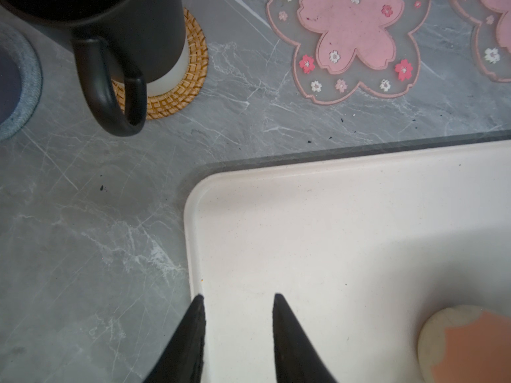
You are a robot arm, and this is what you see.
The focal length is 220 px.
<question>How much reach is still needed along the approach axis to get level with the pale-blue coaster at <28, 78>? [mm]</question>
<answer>Approx. 153 millimeters.</answer>
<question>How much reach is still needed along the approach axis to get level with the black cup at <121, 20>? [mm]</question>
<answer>Approx. 62 millimeters.</answer>
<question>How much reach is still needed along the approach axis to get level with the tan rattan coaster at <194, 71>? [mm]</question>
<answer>Approx. 158 millimeters.</answer>
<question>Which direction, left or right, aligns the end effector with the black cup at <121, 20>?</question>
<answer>Left!</answer>
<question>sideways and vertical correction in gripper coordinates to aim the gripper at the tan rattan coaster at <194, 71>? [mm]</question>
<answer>37 millimeters to the left; 79 millimeters up.</answer>
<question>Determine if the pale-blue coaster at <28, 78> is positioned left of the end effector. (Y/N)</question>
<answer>Y</answer>
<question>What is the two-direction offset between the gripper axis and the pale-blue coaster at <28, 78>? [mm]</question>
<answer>182 millimeters to the left; 75 millimeters up.</answer>
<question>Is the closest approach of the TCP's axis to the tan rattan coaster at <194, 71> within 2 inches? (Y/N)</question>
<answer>N</answer>
